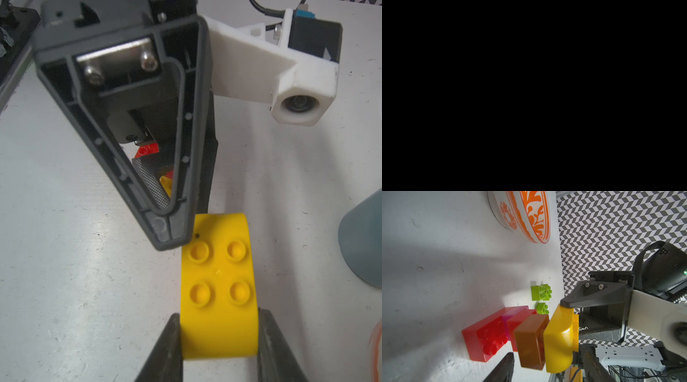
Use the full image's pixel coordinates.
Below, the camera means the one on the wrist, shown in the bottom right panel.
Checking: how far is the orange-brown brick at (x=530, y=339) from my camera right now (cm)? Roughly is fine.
8 centimetres
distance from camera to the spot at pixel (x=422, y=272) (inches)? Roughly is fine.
3 inches
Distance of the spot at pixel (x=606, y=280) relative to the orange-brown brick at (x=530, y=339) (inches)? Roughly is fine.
6 inches
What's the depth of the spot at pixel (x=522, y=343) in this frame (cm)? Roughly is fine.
8 centimetres
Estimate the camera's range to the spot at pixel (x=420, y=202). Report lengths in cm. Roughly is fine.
8 centimetres
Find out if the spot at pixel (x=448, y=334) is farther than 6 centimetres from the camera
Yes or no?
yes
